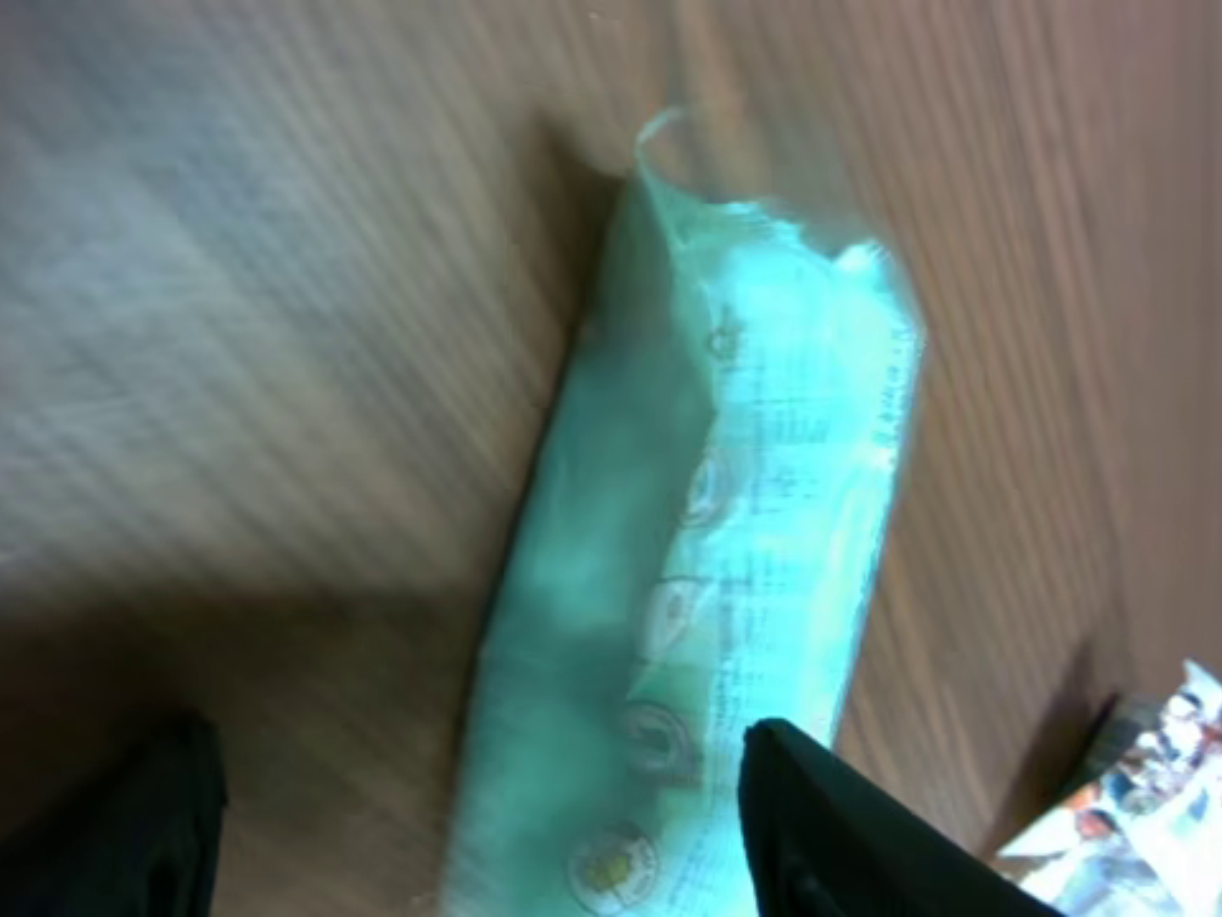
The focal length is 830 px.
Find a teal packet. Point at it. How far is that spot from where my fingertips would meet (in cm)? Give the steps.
Where the fingertips would meet: pixel (495, 758), depth ≈ 9.5 cm
Teal packet: pixel (675, 620), depth ≈ 11.0 cm
Forward = object depth − fingertip depth = 11.0 − 9.5 = 1.5 cm
Right of the fingertips ≈ 2.4 cm
Down from the fingertips ≈ -1.3 cm
Distance = √(forward² + right² + down²) = √(1.5² + 2.4² + (-1.3)²) = 3.1 cm
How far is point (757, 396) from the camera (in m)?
0.108
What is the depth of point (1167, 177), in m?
0.266
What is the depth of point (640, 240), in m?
0.114
